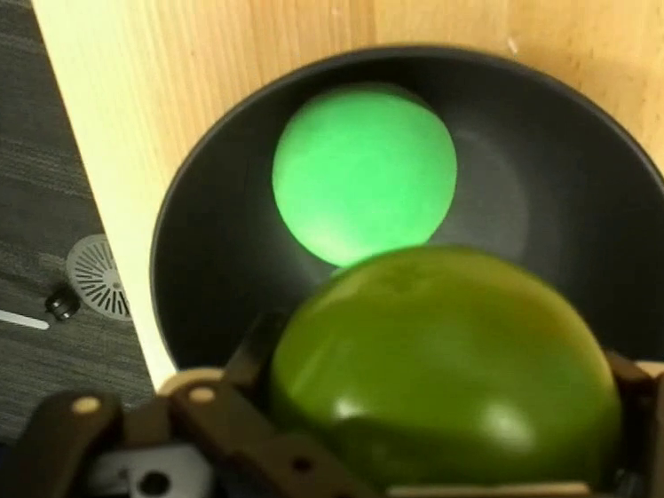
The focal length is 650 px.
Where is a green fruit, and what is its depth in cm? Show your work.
Position in the image: (440, 374)
Endpoints: (271, 369), (607, 363)
Size in the image = √((607 - 271)² + (369 - 363)²) = 336 px
Actual size ≈ 6.3 cm
Depth = focal length · actual size / size in the image = 650 · 6.3 / 336 = 12.2 cm
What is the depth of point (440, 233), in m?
0.266
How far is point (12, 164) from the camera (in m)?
1.234
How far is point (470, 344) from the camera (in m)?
0.113
